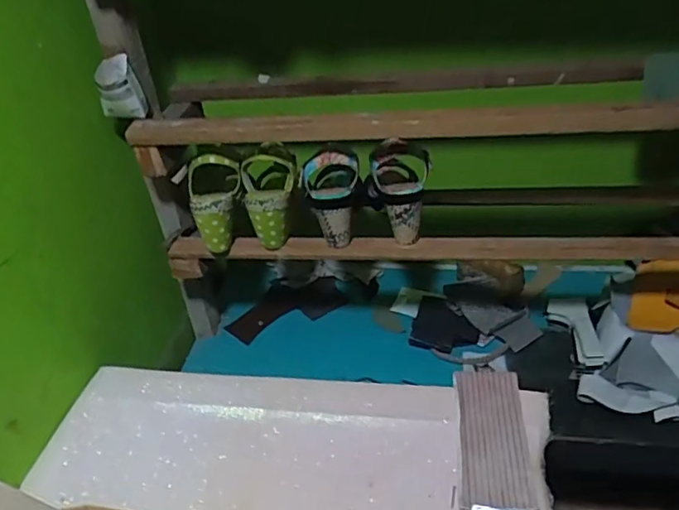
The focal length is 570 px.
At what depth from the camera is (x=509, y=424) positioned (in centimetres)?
68.0

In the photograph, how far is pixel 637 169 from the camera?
0.93 metres

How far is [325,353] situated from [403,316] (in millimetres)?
165

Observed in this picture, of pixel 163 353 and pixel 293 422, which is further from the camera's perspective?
pixel 163 353

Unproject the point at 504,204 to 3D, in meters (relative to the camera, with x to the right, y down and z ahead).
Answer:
(0.282, -0.086, 0.968)

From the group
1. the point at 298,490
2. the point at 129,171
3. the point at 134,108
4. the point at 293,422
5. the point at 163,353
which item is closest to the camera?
the point at 298,490

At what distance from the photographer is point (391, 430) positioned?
706 mm

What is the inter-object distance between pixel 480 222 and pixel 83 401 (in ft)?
2.36

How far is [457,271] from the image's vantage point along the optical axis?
1.13m

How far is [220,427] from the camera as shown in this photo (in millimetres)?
723

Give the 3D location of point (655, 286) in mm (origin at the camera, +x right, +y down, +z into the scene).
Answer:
(519, 51, 932)

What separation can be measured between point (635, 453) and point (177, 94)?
896 millimetres

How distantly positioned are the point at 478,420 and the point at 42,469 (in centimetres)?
53.5

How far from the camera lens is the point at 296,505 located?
638mm

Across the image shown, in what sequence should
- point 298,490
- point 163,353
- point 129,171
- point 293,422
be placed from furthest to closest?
point 163,353 → point 129,171 → point 293,422 → point 298,490

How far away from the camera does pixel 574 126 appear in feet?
2.29

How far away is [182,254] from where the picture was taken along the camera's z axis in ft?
2.93

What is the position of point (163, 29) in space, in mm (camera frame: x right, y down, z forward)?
(-326, -418, 1050)

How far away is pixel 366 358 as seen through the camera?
1.03 meters

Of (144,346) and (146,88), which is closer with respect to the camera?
(146,88)

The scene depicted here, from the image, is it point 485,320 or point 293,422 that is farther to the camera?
point 485,320

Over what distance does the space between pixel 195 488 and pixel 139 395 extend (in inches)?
6.70

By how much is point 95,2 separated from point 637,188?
870 millimetres
